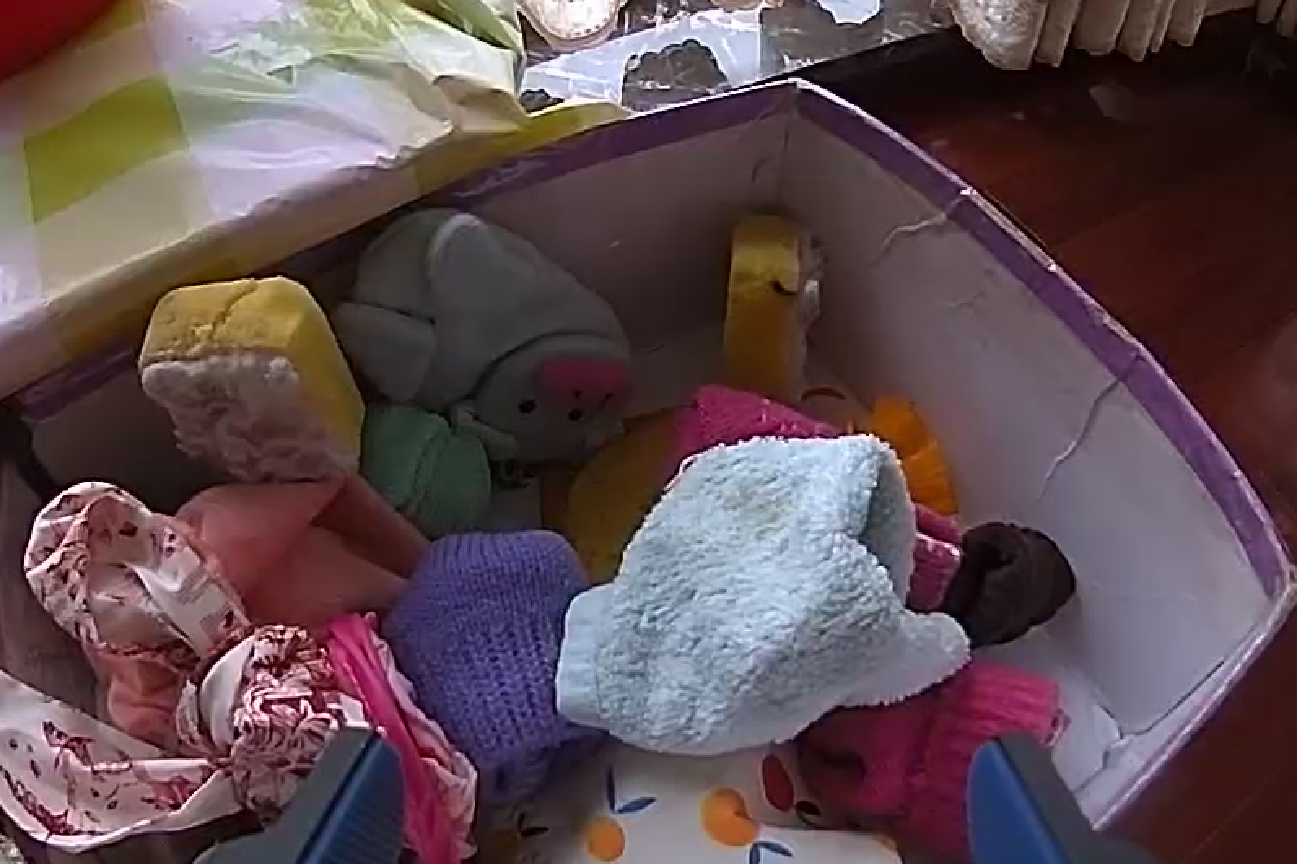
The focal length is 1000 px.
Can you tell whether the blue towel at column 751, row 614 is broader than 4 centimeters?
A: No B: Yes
B
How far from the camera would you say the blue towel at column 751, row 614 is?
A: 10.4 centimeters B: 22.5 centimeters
B
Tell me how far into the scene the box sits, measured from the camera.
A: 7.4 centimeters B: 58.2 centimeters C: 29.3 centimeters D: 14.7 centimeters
C
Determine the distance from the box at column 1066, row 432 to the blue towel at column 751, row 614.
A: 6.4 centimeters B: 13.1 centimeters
B
